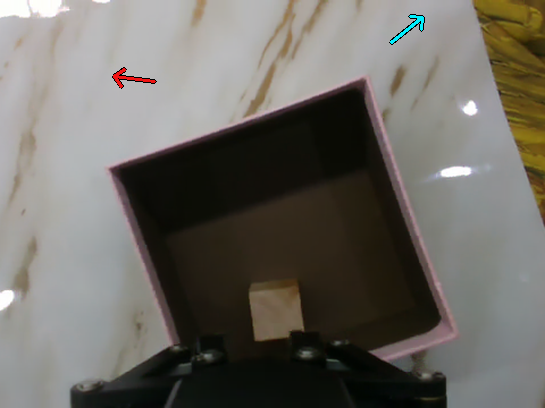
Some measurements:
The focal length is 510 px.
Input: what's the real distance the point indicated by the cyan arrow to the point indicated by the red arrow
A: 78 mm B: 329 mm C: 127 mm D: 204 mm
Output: D: 204 mm
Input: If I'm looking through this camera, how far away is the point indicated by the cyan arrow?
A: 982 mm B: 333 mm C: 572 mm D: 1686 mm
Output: B: 333 mm
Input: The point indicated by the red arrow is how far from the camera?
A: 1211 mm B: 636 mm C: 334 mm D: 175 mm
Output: C: 334 mm
